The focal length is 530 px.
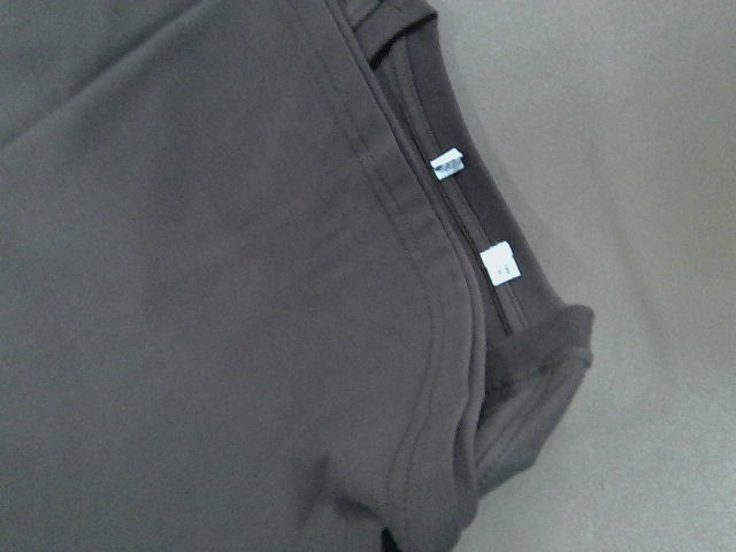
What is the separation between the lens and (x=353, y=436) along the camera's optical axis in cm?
24.3

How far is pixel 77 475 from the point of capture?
281 millimetres

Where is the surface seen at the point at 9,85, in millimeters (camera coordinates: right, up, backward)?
(-189, 99, -278)

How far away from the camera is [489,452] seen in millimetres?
199

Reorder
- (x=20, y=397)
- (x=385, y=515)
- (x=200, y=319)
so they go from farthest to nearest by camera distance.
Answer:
1. (x=20, y=397)
2. (x=200, y=319)
3. (x=385, y=515)

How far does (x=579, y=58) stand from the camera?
230 mm

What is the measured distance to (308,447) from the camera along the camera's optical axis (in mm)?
251

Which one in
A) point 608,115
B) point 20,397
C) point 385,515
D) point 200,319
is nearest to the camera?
point 385,515

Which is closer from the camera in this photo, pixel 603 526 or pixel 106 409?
pixel 603 526

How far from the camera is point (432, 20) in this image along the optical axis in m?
0.24

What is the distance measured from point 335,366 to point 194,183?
0.12m

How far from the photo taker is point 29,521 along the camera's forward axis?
28.8 centimetres

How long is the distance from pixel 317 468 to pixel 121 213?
16.3 cm

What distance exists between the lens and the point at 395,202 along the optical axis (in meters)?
0.25

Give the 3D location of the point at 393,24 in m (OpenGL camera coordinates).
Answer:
(0.011, 0.113, -0.240)

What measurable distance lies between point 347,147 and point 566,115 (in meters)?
0.10

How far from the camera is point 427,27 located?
238 mm

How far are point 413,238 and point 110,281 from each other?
16.1 centimetres

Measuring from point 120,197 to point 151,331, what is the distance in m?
0.07

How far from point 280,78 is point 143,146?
0.261ft

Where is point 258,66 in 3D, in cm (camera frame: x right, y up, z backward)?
(-5.3, 10.0, -25.5)

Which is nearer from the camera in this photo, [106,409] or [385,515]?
[385,515]
